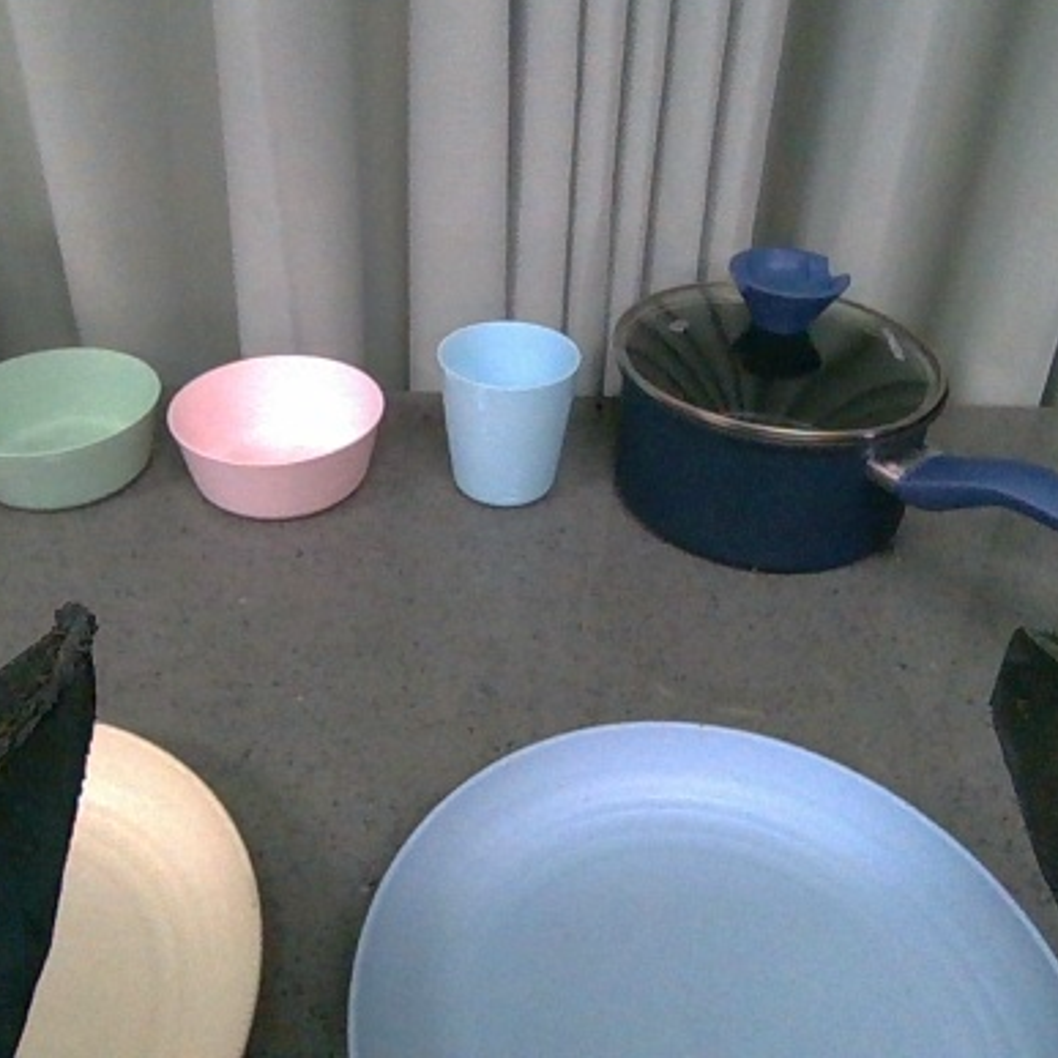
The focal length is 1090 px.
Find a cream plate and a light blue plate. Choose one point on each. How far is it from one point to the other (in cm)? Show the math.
Cream plate: at (159, 909), depth ≈ 36.5 cm
Light blue plate: at (720, 909), depth ≈ 37.9 cm
Difference in the image plane ≈ 19.3 cm
Depth difference = 37.9 − 36.5 = 1.4 cm
Straight-line distance = √(difference in the image plane² + depth difference²) = √(19.3² + 1.4²) = 19.4 cm
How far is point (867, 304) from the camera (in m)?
0.656
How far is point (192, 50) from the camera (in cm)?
61.0
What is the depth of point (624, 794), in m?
0.412
